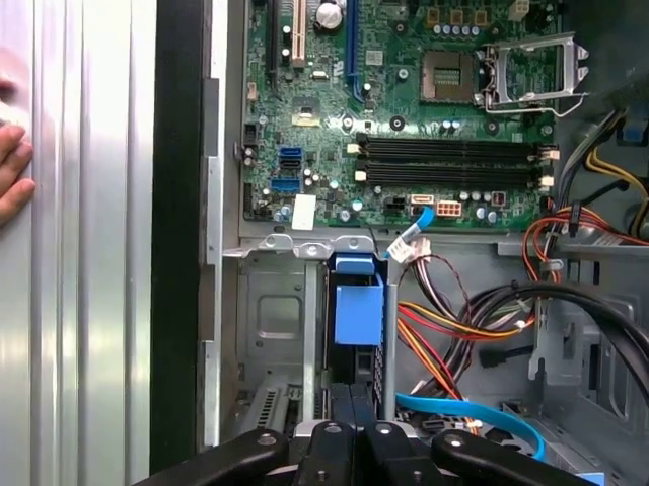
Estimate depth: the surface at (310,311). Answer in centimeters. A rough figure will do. 18 centimeters
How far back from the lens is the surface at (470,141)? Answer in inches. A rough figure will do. 12 inches
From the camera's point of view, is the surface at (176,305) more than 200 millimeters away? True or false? false
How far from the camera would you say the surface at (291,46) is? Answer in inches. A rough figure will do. 12 inches
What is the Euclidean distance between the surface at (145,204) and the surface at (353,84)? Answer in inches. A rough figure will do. 8 inches
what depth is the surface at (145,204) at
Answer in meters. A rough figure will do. 0.33 meters
